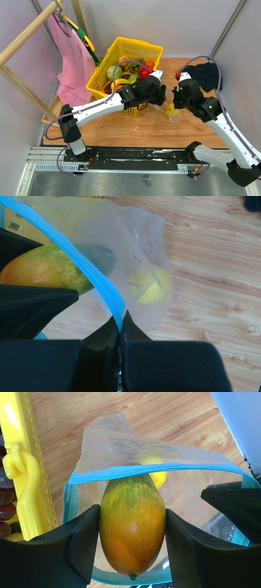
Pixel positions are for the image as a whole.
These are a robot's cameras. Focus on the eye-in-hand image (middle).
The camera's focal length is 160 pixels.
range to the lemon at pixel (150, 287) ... 13 inches
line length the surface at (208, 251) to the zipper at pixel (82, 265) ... 14 inches
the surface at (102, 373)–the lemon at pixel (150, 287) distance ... 12 inches
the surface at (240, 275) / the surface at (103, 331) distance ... 16 inches
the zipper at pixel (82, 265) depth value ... 4 inches
